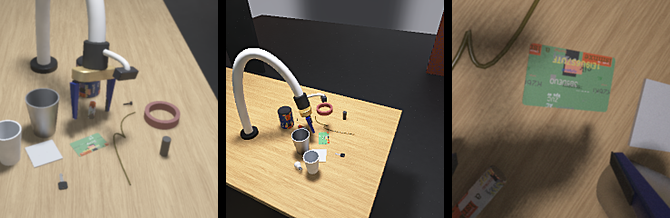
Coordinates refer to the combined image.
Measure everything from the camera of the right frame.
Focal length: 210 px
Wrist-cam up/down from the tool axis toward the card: Up.
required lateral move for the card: Right.
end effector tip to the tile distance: 15.5 centimetres.
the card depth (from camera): 19.1 centimetres.
